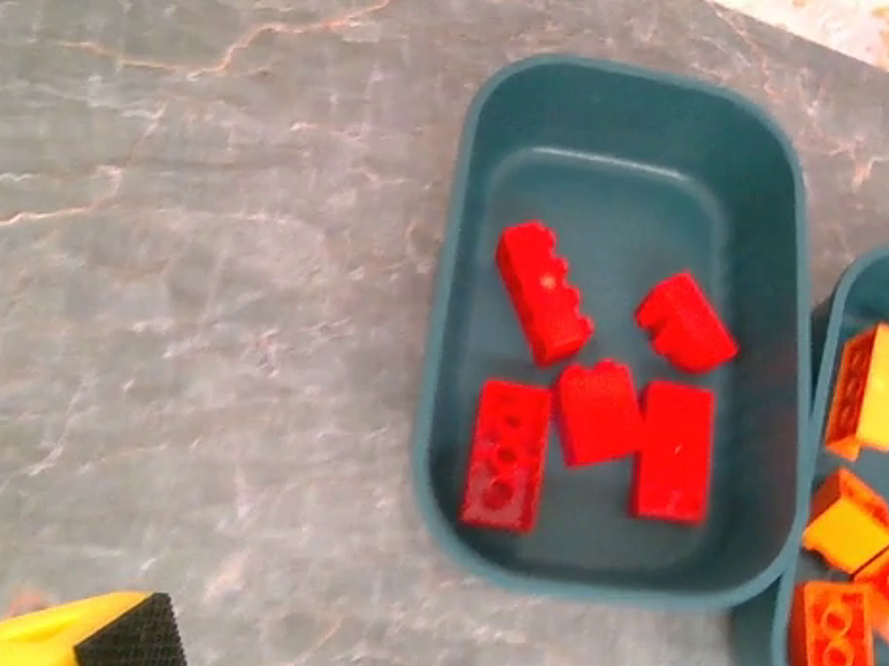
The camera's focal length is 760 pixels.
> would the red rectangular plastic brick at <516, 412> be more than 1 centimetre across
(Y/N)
Y.
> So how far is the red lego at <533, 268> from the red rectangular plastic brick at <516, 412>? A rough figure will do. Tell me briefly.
Straight line: 7 centimetres.
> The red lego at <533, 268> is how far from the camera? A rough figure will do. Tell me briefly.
36 centimetres or so.
